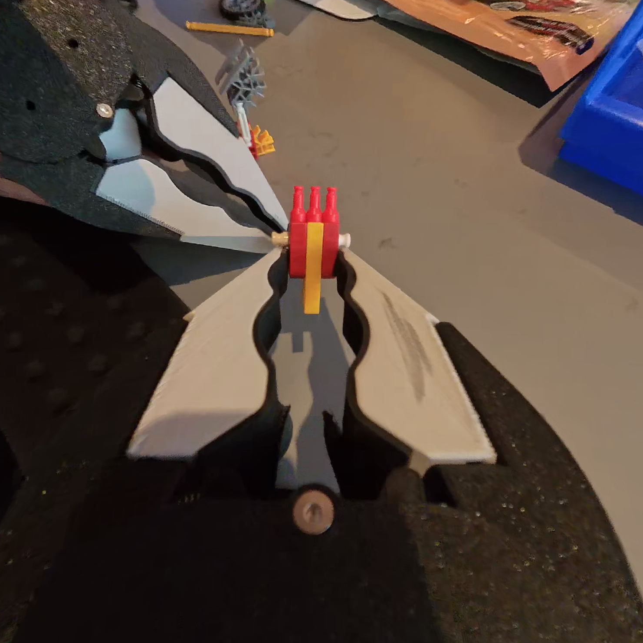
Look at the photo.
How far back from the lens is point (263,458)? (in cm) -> 16.5
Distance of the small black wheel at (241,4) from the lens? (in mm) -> 322
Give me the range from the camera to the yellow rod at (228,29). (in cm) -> 30.7
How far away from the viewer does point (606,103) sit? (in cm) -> 19.2
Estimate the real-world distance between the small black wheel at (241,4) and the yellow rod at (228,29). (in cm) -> 4.5
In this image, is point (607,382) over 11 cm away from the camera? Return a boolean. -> true
